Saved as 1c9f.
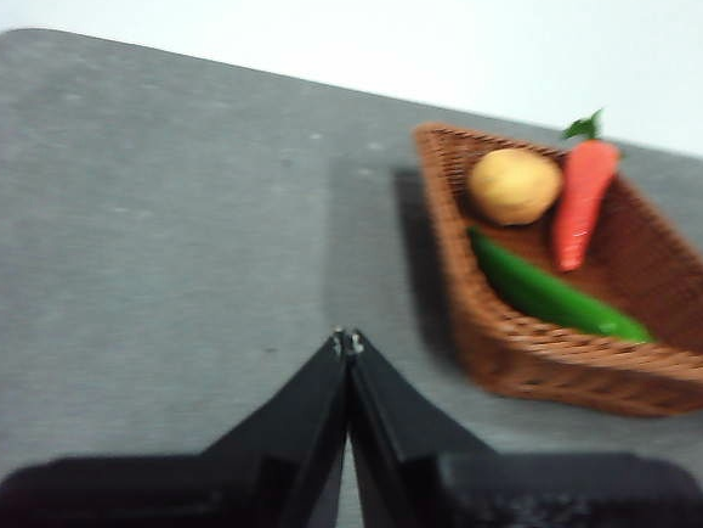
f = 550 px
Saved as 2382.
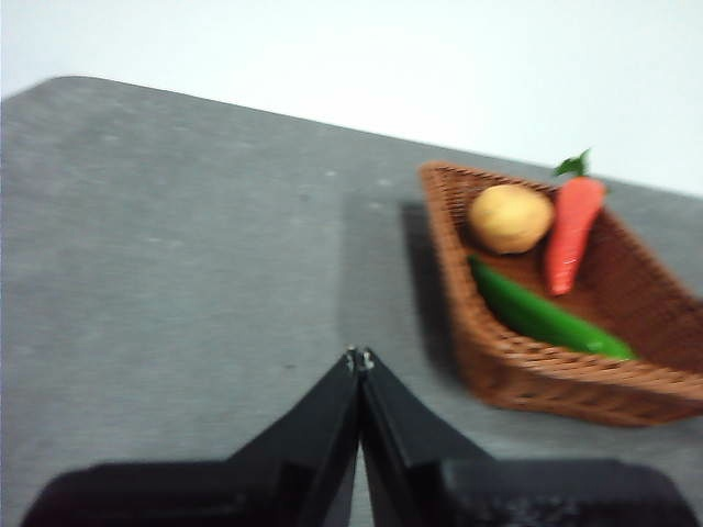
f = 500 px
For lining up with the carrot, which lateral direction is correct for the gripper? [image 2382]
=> right
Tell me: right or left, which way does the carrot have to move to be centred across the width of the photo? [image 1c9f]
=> left
